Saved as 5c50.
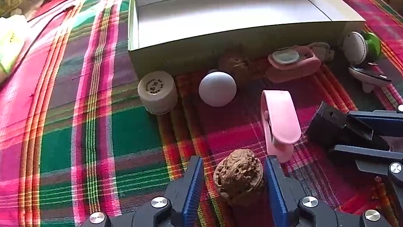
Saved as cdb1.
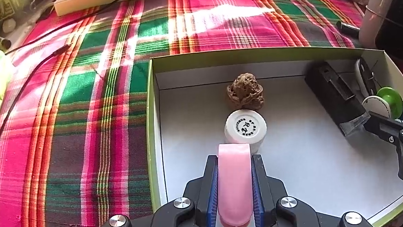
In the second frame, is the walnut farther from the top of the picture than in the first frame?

No.

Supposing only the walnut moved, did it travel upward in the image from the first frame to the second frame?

Yes.

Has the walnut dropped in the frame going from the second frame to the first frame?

Yes.

